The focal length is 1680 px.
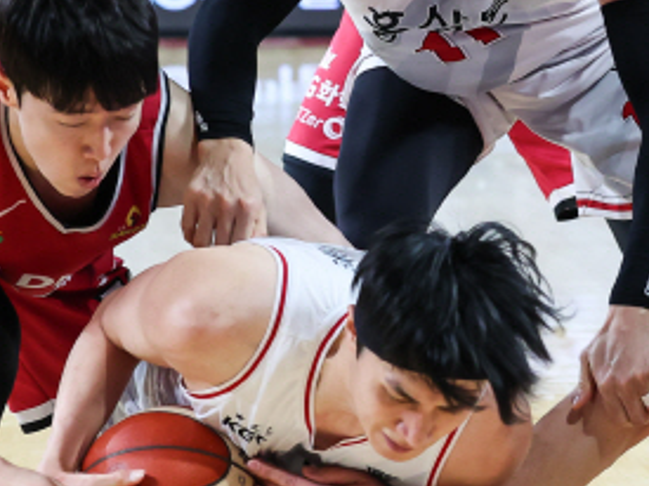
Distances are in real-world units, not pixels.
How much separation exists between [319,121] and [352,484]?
4.98 feet

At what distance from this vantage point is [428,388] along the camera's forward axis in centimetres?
231

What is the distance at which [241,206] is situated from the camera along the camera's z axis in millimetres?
2884

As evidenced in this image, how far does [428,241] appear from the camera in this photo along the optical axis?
2379 mm

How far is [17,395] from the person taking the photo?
3403 mm

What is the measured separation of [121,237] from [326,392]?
2.16 feet

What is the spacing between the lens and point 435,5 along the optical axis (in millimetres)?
3469

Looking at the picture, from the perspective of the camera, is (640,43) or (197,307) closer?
(197,307)

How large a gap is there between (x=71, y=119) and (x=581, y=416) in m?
1.04

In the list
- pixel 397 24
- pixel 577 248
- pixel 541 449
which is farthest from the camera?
pixel 577 248

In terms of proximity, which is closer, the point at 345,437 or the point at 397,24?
the point at 345,437

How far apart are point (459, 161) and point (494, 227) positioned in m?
1.23

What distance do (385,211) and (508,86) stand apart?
1.33 ft

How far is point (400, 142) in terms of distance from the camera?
143 inches

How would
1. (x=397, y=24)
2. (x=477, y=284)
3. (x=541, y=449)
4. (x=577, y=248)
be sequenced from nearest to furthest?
(x=477, y=284), (x=541, y=449), (x=397, y=24), (x=577, y=248)

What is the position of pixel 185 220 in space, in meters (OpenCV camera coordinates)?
(-0.24, -0.04, 2.93)

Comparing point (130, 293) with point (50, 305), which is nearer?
point (130, 293)

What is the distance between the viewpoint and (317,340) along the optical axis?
2582mm

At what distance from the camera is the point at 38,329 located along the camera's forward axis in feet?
10.8

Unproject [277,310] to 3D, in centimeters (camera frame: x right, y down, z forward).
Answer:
(-7, 10, 258)

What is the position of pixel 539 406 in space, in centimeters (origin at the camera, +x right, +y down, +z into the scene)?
(61, 46, 472)

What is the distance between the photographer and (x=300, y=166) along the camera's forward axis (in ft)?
13.2

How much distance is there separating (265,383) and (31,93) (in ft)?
1.88
